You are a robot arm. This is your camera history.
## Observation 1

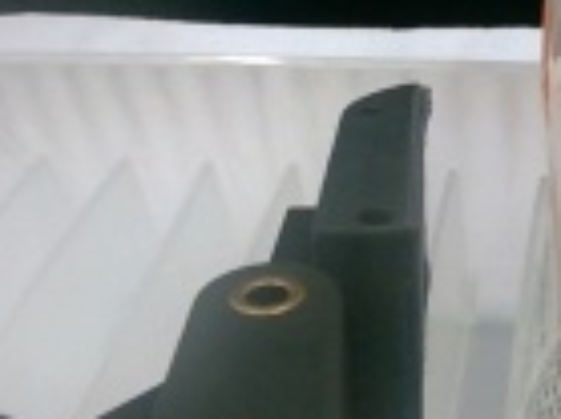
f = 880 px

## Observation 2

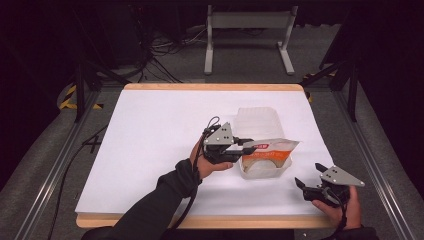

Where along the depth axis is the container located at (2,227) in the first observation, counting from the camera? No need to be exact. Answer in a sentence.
The camera is separated from the container located at (2,227) in the first observation by 27 cm.
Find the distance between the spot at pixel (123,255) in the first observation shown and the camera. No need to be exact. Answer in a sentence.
The spot at pixel (123,255) in the first observation shown appears at a camera distance of 28 cm.
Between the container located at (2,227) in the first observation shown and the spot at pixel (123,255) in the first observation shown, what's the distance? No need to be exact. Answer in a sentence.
Between the container located at (2,227) in the first observation shown and the spot at pixel (123,255) in the first observation shown, the distance is 3 cm.
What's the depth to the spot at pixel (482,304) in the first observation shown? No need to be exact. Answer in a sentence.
Measured from the camera, the spot at pixel (482,304) in the first observation shown is 29 cm away.
